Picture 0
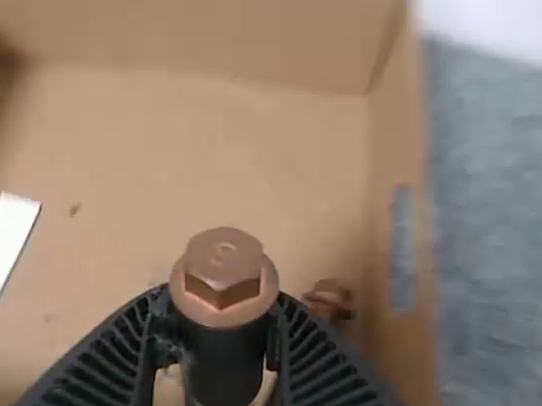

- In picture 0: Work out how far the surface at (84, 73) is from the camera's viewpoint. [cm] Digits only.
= 25.6
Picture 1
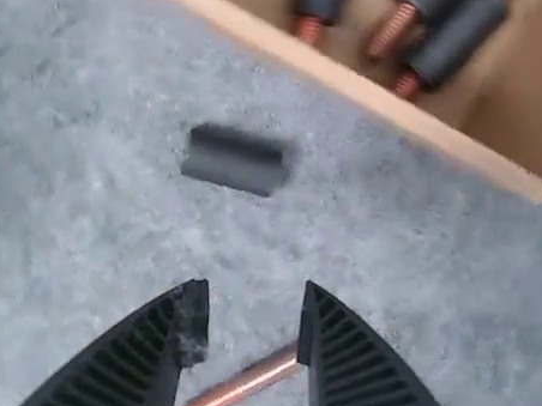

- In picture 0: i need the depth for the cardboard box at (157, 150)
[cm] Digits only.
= 24.5
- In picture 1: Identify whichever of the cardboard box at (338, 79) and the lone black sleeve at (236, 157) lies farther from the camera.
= lone black sleeve
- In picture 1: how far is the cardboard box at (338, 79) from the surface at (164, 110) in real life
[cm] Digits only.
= 8.2
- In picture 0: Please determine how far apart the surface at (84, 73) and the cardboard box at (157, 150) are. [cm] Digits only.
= 5.5
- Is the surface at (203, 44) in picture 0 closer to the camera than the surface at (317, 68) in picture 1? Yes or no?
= No
